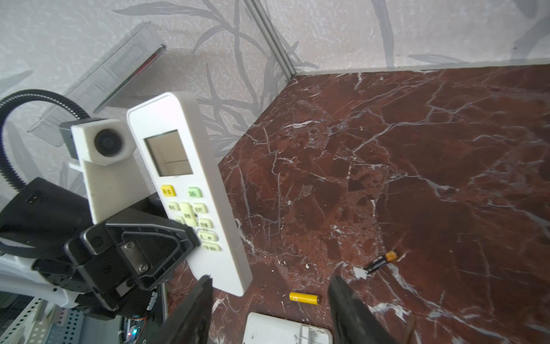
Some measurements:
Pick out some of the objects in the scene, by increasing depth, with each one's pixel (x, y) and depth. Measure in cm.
1. brown stick: [411, 321], 20.7 cm
2. black and orange battery: [390, 256], 24.1 cm
3. yellow battery: [309, 299], 26.7 cm

